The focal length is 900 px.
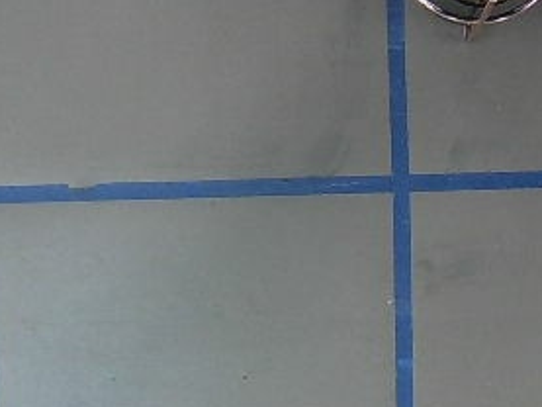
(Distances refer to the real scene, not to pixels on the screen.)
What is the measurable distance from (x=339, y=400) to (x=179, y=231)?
13.4 cm

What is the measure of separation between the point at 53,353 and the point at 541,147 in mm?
305

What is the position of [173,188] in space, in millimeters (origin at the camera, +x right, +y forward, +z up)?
(-55, 530, 8)

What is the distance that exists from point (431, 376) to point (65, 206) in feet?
0.762

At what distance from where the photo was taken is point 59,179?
1.764 ft

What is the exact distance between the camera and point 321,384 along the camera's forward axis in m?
0.520

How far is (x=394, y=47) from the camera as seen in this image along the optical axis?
516 mm

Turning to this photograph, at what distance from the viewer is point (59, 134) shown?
53.8 cm

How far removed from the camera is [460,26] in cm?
51.1

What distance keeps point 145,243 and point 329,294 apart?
0.110 metres

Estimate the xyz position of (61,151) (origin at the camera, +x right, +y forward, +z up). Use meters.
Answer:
(-0.118, 0.537, 0.029)

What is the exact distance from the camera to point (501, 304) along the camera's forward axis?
0.508m

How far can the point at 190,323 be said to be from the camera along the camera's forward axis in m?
0.529

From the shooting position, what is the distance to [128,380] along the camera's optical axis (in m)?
0.533

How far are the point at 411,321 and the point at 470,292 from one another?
0.038 metres

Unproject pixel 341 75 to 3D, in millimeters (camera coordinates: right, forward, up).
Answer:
(40, 519, 73)

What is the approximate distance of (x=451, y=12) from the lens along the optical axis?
1.568 ft

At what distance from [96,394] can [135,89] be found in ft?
0.583
